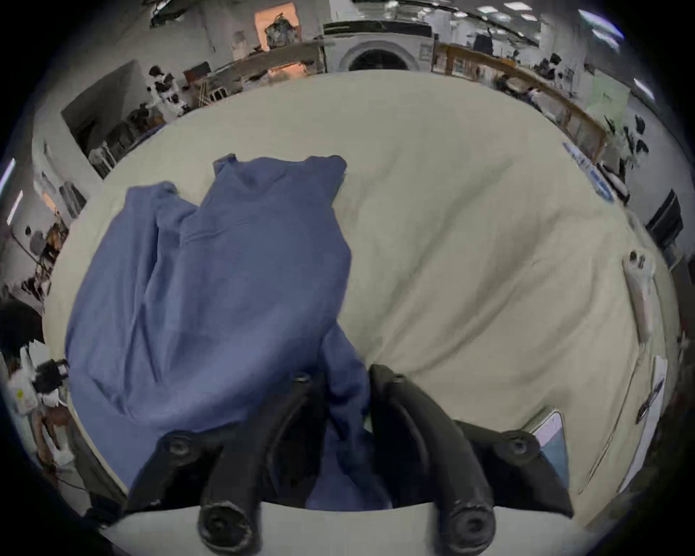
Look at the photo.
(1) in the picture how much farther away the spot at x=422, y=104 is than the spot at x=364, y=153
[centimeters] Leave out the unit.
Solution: 8
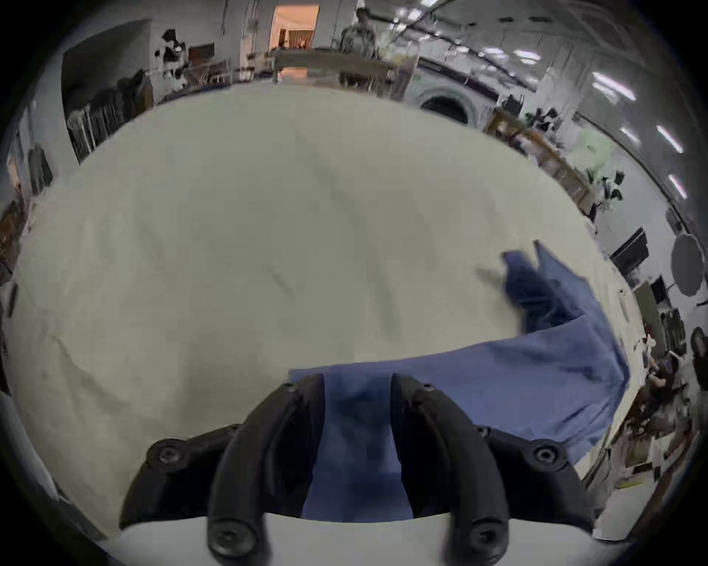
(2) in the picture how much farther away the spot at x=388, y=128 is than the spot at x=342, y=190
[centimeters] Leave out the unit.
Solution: 14
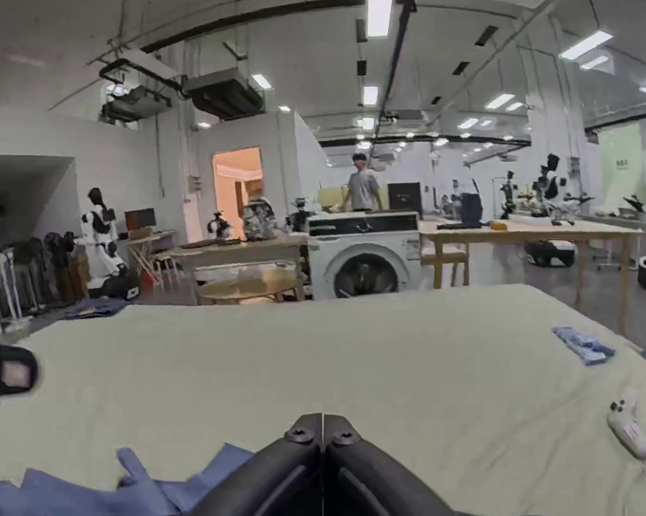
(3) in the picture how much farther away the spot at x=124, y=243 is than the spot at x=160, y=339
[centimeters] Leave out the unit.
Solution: 340
